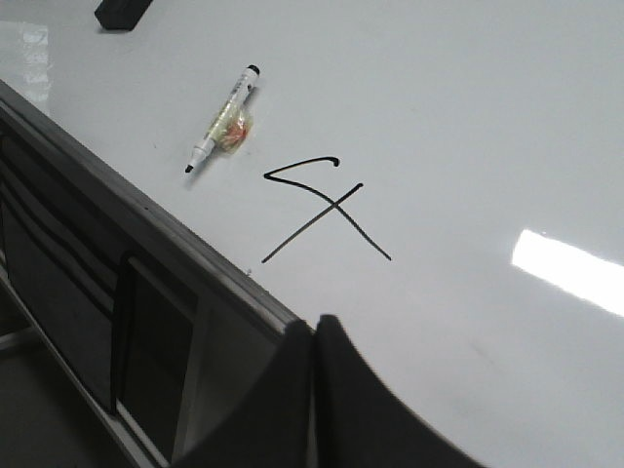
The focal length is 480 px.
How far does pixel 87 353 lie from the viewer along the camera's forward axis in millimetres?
727

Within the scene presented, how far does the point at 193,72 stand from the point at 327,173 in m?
0.23

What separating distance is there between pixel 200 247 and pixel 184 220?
0.122 feet

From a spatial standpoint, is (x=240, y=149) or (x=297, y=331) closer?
(x=297, y=331)

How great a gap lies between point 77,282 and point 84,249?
0.07 metres

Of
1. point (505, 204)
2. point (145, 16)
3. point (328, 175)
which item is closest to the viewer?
point (505, 204)

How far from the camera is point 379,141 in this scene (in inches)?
16.55

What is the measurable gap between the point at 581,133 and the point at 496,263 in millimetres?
124

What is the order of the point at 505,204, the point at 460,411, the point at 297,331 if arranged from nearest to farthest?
the point at 297,331
the point at 460,411
the point at 505,204

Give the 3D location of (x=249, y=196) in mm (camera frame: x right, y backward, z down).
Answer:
(-61, -433, -25)

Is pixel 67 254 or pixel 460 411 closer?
pixel 460 411

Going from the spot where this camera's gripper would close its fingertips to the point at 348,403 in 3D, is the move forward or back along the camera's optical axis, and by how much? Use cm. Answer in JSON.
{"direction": "back", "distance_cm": 4.0}

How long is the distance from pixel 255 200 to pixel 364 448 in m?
0.37

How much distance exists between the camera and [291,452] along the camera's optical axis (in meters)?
0.06

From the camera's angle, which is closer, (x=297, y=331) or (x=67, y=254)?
(x=297, y=331)

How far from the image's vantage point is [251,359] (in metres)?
0.46

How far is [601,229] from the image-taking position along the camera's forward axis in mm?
328

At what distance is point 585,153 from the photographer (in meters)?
0.36

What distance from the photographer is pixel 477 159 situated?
383 mm

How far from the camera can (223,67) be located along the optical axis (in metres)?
0.53

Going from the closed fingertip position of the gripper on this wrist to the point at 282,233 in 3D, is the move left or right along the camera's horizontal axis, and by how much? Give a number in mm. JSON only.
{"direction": "left", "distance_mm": 29}

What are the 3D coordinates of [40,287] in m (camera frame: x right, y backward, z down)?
(-0.456, -0.796, 0.104)

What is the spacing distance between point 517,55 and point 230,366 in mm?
396

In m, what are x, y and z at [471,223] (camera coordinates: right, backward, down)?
(0.116, -0.359, 0.000)

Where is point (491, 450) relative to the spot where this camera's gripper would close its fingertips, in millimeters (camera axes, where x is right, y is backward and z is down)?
(104, -169, 103)

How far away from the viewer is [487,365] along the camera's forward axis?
30.9 cm

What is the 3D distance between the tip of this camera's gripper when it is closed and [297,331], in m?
0.02
